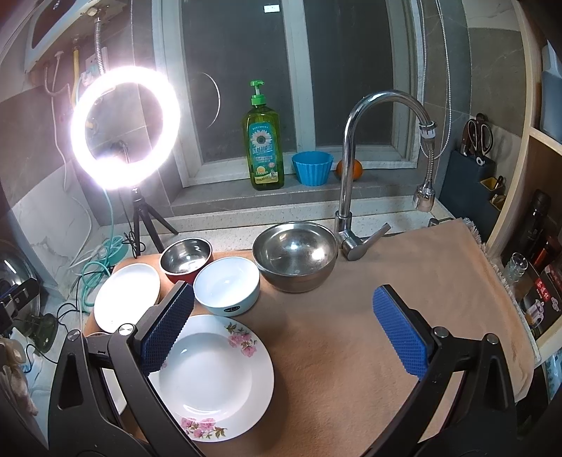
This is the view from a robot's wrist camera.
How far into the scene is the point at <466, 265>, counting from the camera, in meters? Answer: about 0.339 meters
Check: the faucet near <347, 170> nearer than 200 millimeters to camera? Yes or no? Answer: no
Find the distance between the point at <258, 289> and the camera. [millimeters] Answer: about 317 millimeters
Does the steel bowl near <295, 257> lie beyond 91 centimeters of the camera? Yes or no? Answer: no
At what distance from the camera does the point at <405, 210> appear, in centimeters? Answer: about 57.6 centimeters
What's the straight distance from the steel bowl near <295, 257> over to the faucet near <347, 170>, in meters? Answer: about 0.182 meters
